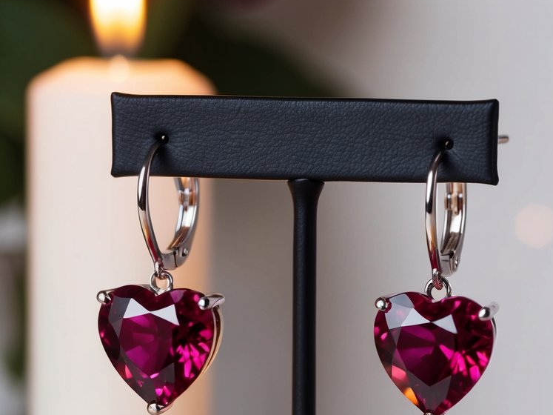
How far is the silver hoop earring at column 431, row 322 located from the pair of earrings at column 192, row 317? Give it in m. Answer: 0.03
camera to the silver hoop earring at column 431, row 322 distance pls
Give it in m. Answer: 0.25
